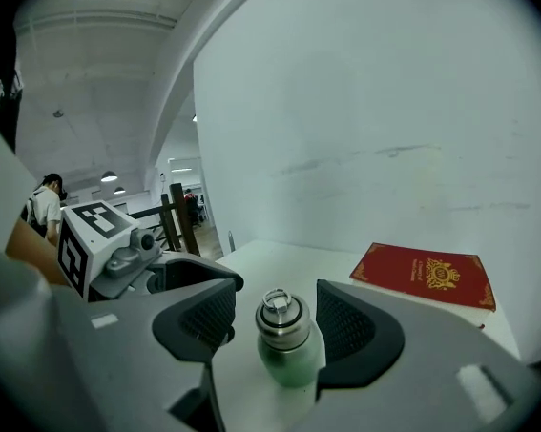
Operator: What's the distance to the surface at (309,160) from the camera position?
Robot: 41.8cm
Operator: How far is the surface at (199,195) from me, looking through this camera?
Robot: 463.5cm
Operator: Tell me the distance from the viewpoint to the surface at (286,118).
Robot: 42.2cm
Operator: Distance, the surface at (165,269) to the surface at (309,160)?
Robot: 43.5cm
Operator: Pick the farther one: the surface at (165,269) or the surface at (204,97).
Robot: the surface at (204,97)
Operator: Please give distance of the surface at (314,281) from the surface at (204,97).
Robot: 109.2cm
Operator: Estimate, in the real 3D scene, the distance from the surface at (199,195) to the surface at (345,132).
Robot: 506.2cm
